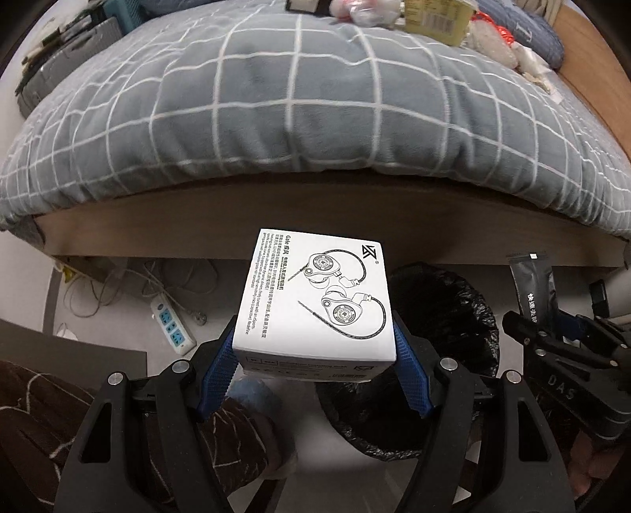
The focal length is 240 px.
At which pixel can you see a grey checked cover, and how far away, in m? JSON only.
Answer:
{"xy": [299, 118], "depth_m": 0.118}

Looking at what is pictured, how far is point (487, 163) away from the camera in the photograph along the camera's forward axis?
128 millimetres

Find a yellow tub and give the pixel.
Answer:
(438, 15)

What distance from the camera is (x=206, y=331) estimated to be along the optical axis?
0.55m

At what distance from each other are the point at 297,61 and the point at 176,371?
165 millimetres

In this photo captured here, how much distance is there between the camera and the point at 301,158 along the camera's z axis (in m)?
0.14

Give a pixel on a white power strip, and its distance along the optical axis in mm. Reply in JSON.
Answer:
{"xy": [173, 325], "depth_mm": 522}

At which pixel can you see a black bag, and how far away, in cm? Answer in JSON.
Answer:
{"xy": [441, 343], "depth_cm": 37.7}

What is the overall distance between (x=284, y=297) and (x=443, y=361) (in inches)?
2.77

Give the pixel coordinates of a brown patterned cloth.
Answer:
[47, 402]

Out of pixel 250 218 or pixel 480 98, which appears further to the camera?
pixel 250 218

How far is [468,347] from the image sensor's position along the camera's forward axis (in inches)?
12.47

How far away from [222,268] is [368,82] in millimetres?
582

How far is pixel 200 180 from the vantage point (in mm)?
186

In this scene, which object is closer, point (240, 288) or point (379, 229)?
point (379, 229)

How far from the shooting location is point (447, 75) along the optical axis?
0.11m

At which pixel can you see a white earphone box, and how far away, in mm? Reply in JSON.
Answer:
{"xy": [315, 296], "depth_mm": 108}

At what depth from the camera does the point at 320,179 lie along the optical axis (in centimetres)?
18.4

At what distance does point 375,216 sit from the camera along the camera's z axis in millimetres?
231

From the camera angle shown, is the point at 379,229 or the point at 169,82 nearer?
the point at 169,82

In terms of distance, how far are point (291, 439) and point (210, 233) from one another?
0.49 metres

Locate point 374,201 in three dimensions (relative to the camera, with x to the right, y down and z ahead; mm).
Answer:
(54, -51, 207)

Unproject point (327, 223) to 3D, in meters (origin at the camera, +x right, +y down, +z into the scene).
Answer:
(0.015, -0.036, 0.248)
